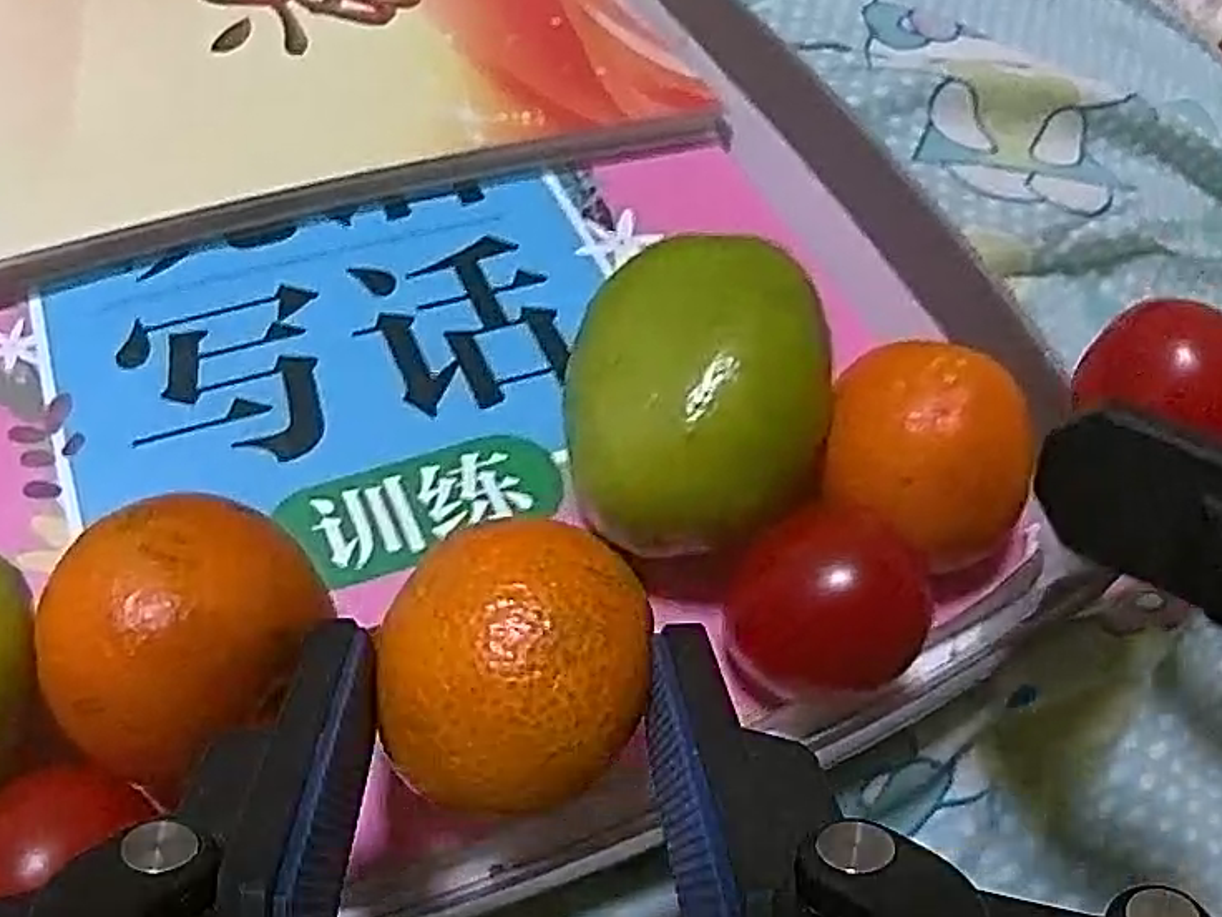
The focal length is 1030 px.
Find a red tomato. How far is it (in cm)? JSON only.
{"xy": [1171, 357], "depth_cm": 9.9}
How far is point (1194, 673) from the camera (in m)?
0.174
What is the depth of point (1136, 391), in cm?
10.2
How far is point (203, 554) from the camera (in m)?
0.119
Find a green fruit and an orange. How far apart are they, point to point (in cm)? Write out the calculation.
Green fruit: pixel (701, 372), depth ≈ 14.9 cm
Orange: pixel (517, 635), depth ≈ 11.1 cm
Gap across the image ≈ 4.0 cm
Depth gap = 14.9 - 11.1 = 3.8 cm
Straight-line distance = sqrt(gap across the image^2 + depth gap^2) = sqrt(4.0^2 + 3.8^2) = 5.5 cm
